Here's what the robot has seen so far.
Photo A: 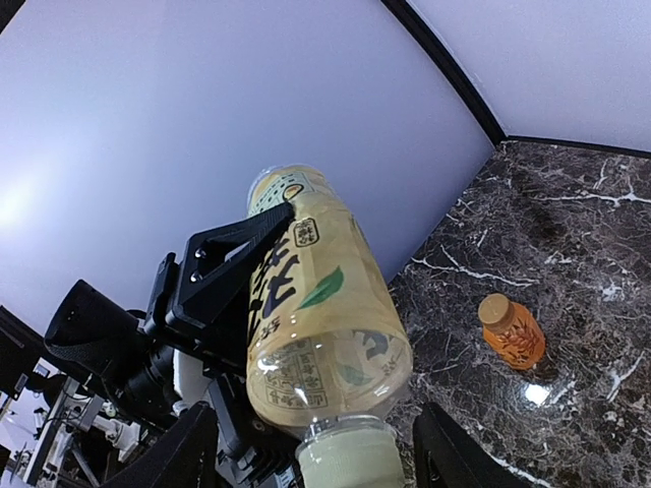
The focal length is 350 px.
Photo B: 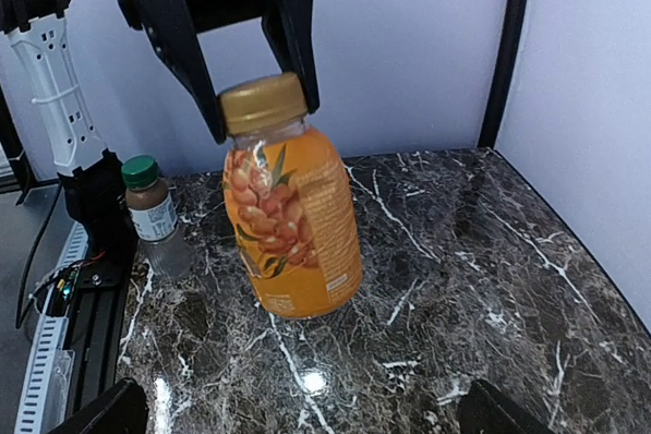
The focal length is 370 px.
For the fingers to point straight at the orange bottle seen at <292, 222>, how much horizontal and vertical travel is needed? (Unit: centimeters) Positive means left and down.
(0.5, -1.6)
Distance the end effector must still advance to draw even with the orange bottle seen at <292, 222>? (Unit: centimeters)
8.1
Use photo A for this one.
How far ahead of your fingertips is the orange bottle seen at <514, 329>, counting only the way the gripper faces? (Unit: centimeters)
20.1
